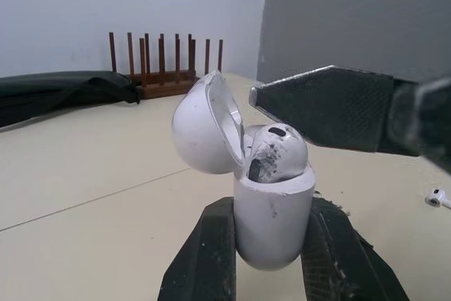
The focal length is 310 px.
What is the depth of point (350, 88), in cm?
8.5
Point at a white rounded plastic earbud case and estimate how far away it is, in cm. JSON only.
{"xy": [272, 208], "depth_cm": 7.2}
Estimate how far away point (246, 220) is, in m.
0.076
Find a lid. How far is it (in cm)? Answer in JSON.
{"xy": [207, 126], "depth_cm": 6.7}
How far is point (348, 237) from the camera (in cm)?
6.9
